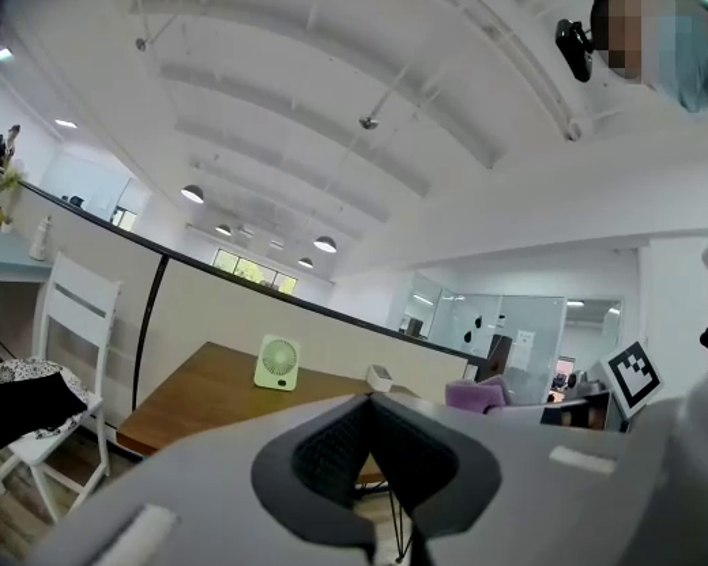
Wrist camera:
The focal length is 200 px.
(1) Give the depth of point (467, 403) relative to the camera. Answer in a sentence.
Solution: I'd estimate 0.17 metres.
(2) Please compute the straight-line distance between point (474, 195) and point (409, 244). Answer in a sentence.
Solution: That's roughly 1.56 metres.
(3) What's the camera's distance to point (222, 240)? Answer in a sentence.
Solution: I'd estimate 5.53 metres.
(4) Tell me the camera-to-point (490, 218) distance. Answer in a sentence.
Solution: The camera is 2.34 metres from point (490, 218).
